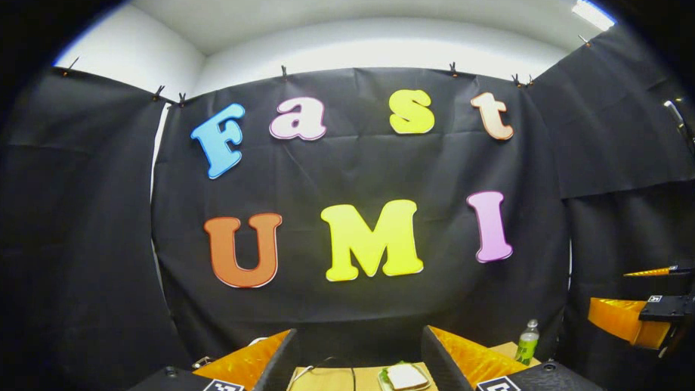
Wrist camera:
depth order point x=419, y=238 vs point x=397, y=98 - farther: Point x=397, y=98
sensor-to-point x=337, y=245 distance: 77.8 centimeters
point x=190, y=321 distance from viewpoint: 69.1 centimeters
